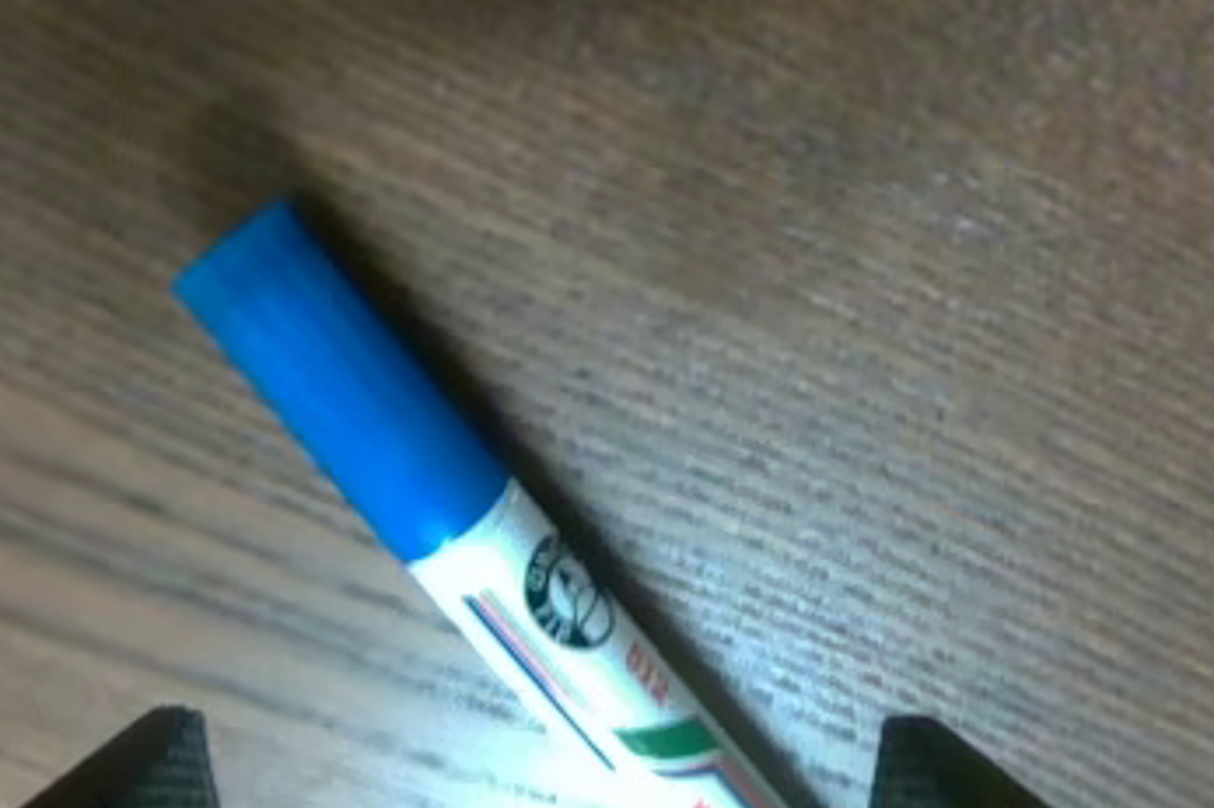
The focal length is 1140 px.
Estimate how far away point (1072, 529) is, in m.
0.136
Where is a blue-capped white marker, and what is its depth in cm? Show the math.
Pixel: (334, 372)
Edges: (487, 663), (589, 578)
Size in pixels = √((589 − 487)² + (663 − 578)²) = 133 px
Real size ≈ 1.4 cm
Distance from the camera = focal length × real size / size in pixels = 1140 × 1.4 / 133 = 12.0 cm
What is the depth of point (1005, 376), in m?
0.130
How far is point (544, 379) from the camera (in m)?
0.128
